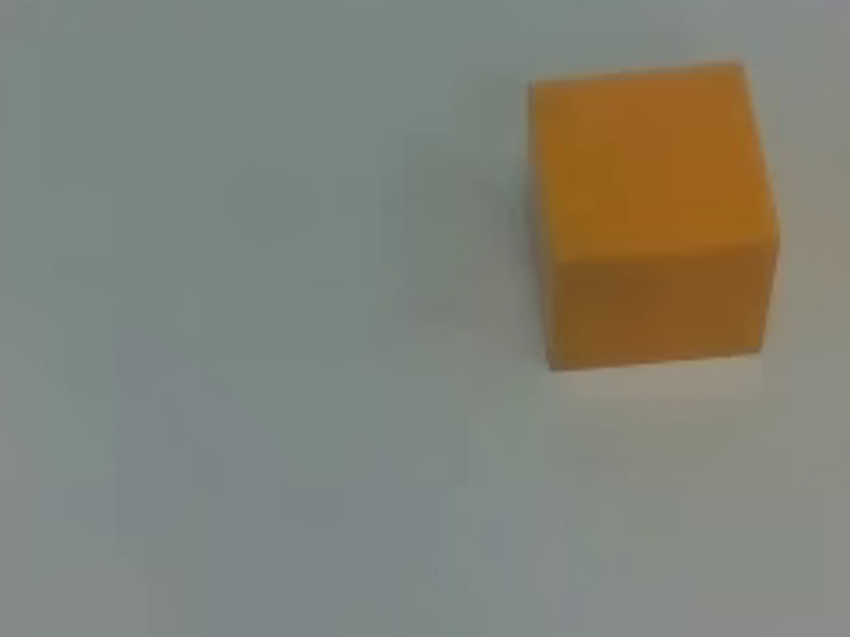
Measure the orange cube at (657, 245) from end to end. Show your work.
True size ≈ 5.3 cm
Opposite edges: (641, 70), (668, 362)
Size in pixels = √((668 − 641)² + (362 − 70)²) = 293 px
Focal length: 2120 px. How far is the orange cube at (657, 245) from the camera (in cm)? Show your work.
Depth = focal length × true size / size in pixels = 2120 × 5.3 / 293 = 38.3 cm
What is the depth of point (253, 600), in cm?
36.5
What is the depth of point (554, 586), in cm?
36.3
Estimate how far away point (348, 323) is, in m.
0.396
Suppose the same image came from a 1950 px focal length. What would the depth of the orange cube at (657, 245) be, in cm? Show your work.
Depth = focal length × true size / size in pixels = 1950 × 5.3 / 293 = 35.3 cm
